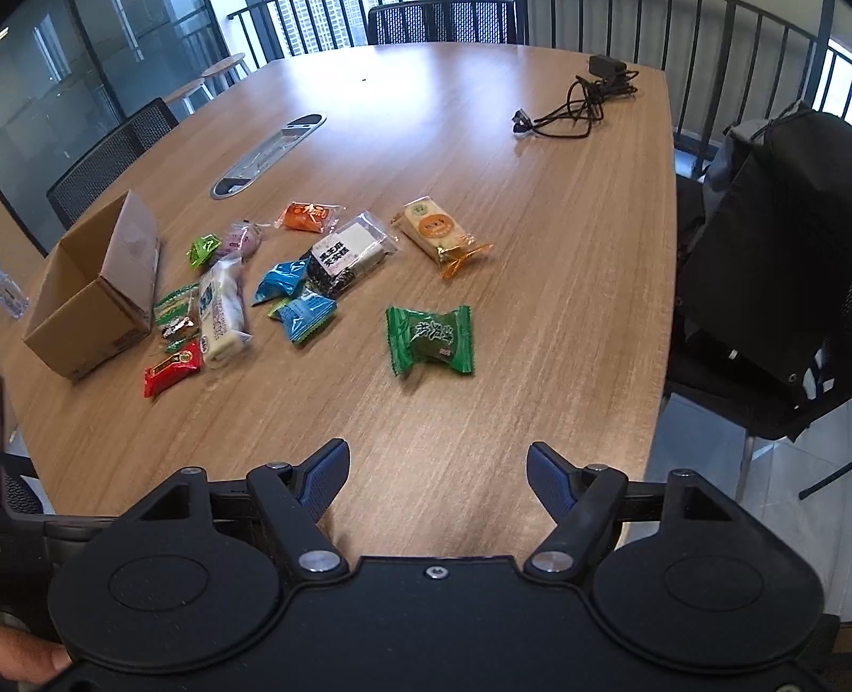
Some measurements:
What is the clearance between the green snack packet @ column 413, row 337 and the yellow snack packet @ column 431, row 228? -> approx. 4.3cm
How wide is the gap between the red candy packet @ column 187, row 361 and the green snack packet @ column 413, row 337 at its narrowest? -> approx. 18.5cm
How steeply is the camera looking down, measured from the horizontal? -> approx. 56 degrees
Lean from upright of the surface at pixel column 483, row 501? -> approx. 90 degrees
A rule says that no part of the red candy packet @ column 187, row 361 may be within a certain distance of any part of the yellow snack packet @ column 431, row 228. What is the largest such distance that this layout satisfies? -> approx. 22.5cm
